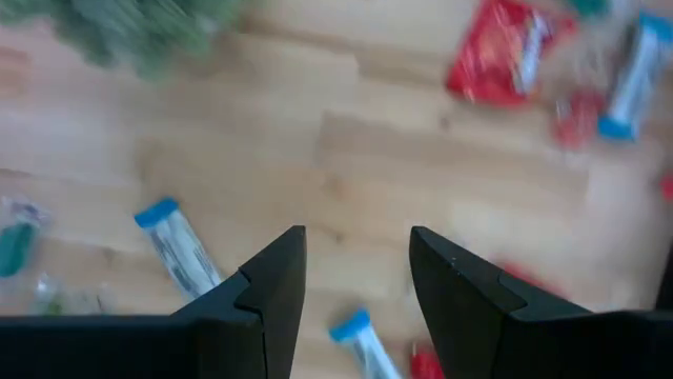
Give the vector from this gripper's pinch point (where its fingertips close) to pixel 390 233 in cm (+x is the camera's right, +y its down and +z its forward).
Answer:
(3.3, 1.7, 15.7)

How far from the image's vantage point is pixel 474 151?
0.861 feet

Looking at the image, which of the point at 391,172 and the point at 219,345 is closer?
the point at 219,345

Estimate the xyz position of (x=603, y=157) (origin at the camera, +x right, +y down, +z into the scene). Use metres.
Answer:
(0.209, -0.023, 0.265)

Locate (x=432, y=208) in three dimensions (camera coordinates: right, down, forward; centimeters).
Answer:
(7.6, 1.7, 26.5)

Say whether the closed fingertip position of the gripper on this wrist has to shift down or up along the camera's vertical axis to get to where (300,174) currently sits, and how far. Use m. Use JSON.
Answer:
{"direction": "up", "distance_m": 0.029}

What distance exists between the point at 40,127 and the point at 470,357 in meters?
0.32

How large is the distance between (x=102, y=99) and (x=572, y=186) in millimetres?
364

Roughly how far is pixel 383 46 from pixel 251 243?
17.8 centimetres

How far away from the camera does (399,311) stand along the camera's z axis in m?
0.27

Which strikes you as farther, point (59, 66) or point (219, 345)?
point (59, 66)

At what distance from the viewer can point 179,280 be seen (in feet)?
0.84

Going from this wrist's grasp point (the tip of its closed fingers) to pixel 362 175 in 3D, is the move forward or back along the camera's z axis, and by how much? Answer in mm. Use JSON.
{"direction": "forward", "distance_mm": 152}

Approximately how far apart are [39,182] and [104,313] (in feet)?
0.36

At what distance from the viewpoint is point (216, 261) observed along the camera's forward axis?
0.26 metres

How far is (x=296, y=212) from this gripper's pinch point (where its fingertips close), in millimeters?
158

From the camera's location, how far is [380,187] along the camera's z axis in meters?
0.26

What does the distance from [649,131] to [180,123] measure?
0.36 meters

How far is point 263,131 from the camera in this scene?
25.6 cm

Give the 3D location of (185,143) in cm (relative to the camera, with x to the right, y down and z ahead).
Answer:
(-11.1, -3.3, 25.5)

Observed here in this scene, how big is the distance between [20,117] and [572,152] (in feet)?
1.37

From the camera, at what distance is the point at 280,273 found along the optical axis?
0.242ft

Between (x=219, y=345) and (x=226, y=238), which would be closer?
(x=219, y=345)

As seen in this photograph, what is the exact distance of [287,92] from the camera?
254 millimetres

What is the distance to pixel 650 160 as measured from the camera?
0.27 meters
